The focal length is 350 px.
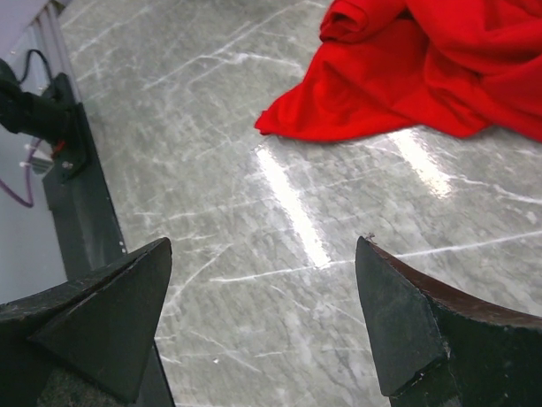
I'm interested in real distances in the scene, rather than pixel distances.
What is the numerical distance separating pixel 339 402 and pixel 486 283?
158 mm

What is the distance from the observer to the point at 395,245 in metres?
0.297

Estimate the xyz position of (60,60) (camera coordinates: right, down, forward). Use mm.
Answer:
(-374, -253, 614)

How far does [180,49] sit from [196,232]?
25.3 centimetres

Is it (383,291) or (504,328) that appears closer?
(504,328)

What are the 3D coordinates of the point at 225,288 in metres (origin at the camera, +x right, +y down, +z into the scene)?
(-0.049, 0.092, 0.374)

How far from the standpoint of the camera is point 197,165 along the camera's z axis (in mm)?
421

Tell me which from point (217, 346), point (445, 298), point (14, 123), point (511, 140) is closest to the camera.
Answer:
point (445, 298)

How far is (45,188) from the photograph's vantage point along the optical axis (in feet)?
1.868

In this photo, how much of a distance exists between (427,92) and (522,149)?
0.085m

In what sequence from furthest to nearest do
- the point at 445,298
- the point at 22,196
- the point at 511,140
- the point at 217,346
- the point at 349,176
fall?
the point at 22,196
the point at 217,346
the point at 349,176
the point at 511,140
the point at 445,298

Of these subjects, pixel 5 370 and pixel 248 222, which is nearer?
pixel 5 370

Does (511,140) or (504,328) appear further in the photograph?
(511,140)

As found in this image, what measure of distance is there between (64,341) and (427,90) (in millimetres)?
306

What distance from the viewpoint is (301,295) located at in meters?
0.331

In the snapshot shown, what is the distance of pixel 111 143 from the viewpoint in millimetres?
510

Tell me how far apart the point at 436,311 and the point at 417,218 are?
0.234 meters

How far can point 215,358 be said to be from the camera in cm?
36.6

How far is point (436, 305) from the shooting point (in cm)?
7.8

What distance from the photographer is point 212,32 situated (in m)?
0.446

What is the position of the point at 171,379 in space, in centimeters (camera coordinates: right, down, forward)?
(-11.1, 19.7, 38.8)

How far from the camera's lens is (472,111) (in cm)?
26.4

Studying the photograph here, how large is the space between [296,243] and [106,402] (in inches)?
10.17
